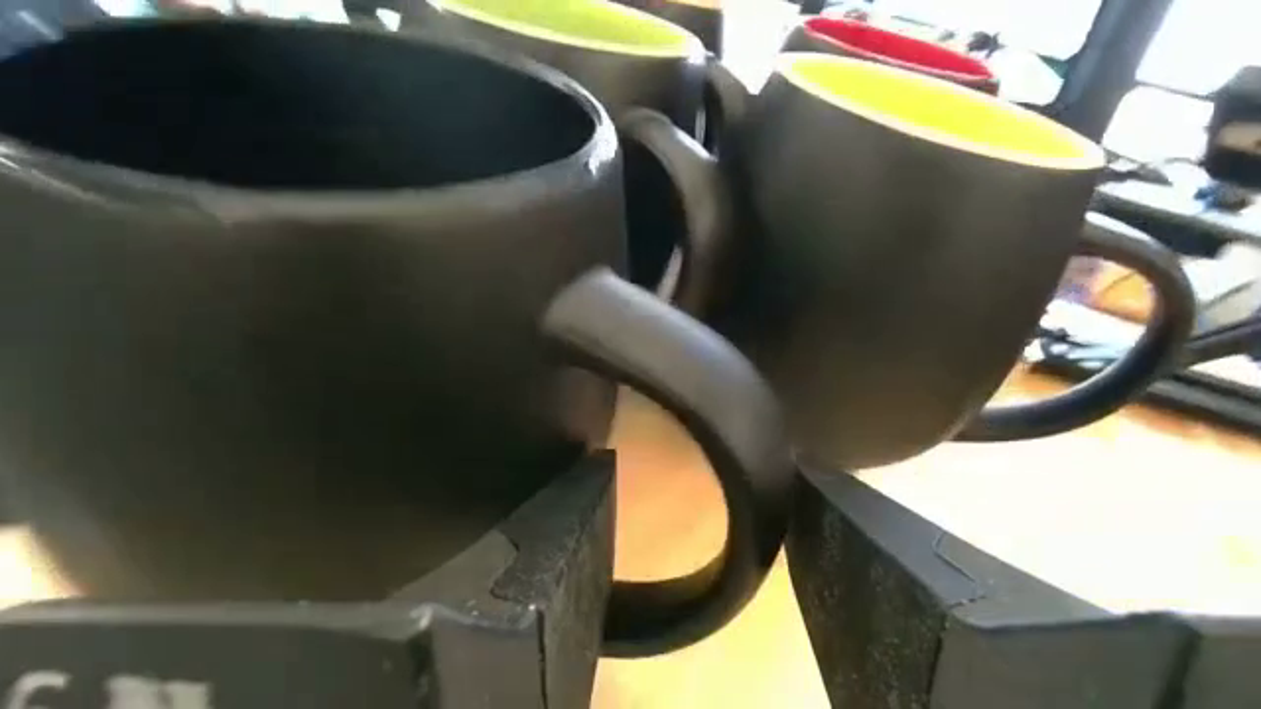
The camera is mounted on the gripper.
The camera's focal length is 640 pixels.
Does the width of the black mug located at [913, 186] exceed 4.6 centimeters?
yes
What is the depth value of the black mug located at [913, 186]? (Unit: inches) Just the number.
5.5
